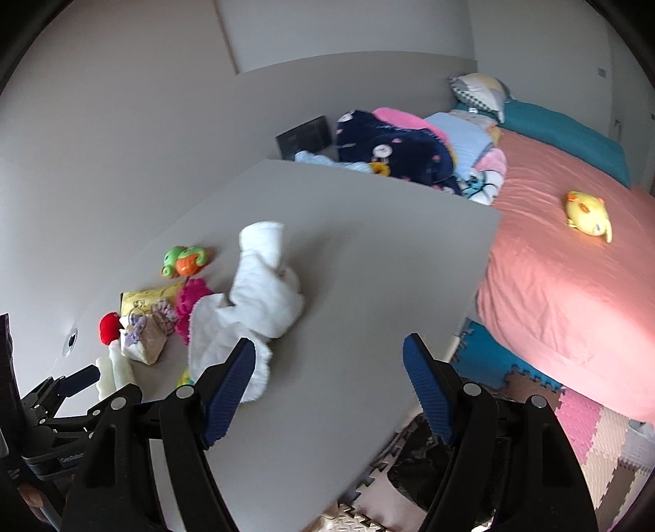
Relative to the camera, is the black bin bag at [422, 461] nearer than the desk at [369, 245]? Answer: nope
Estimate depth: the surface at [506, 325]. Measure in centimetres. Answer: about 65.9 centimeters
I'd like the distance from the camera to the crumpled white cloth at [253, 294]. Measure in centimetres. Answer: about 18.6 centimeters
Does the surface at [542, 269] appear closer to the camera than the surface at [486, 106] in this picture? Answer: yep
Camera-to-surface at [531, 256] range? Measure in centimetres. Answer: about 52.5 centimeters
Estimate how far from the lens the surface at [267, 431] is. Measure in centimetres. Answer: about 15.7 centimeters
